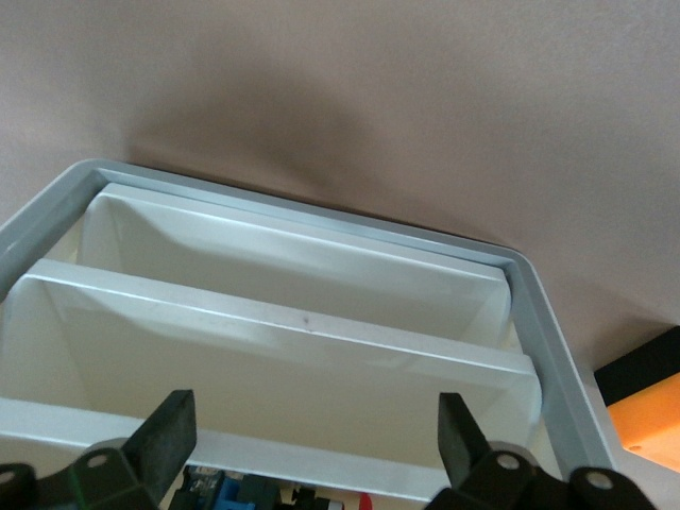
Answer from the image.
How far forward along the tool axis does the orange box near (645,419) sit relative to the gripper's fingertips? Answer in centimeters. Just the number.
12.4
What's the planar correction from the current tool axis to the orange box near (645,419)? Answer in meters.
right by 0.227, then down by 0.063
